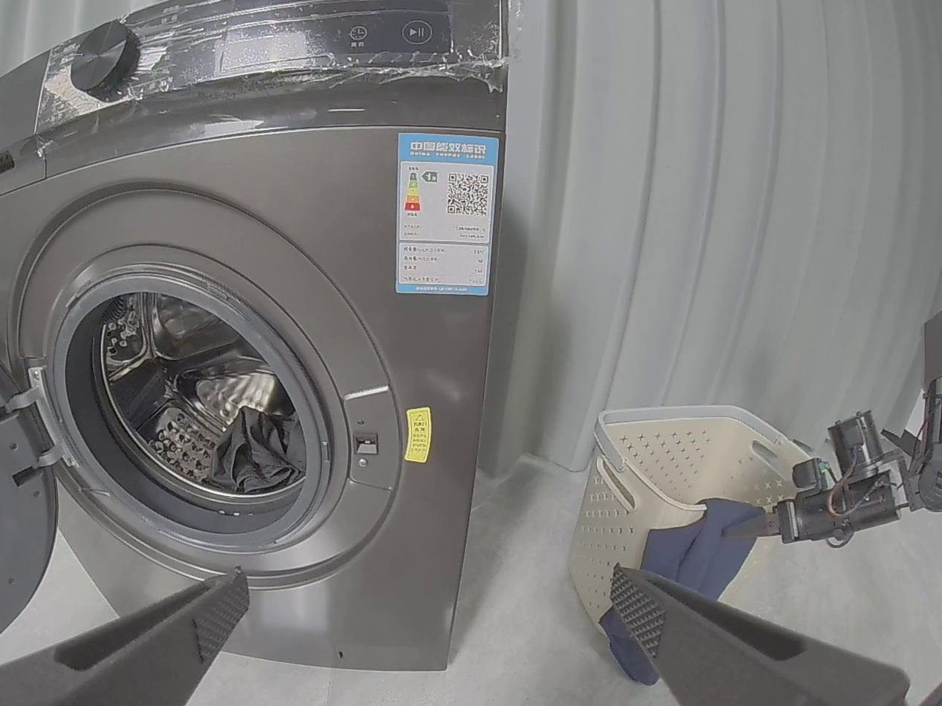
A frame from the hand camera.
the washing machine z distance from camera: 23.7 cm
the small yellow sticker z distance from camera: 32.3 cm
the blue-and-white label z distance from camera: 24.6 cm
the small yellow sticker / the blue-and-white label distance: 17.8 cm
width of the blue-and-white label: 6.6 cm
